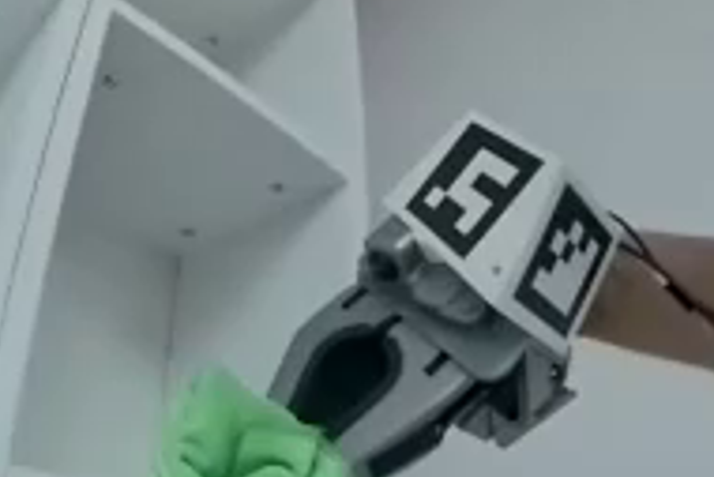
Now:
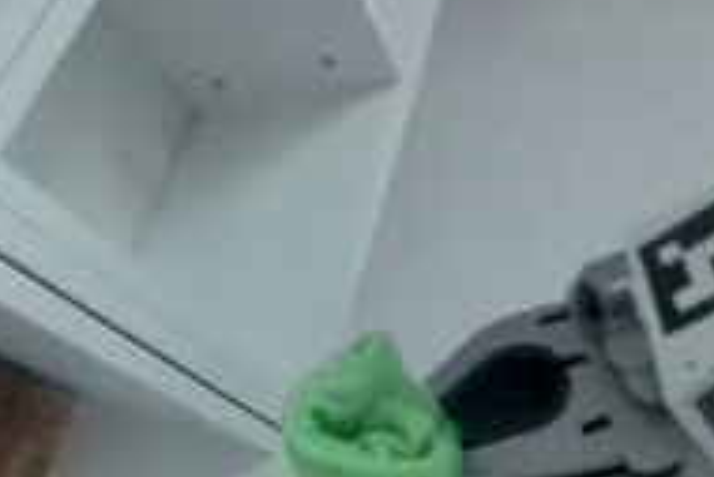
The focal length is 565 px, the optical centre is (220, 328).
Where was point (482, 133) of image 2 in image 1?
hidden
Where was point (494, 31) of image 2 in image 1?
[426, 59]
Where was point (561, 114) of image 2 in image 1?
[517, 118]
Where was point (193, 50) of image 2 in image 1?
[154, 214]
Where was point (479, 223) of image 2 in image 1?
hidden
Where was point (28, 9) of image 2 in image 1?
out of view
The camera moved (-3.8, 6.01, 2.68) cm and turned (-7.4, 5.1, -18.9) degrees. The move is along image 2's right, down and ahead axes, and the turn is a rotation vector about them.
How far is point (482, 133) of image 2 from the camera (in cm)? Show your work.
Same point in image 1: hidden, so can't triangulate
Depth by eye ~ 83.0 cm
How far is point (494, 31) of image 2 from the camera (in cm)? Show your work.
Same point in image 1: (426, 59)
Lens distortion: too large to triangulate
Depth by eye ~ 90.7 cm
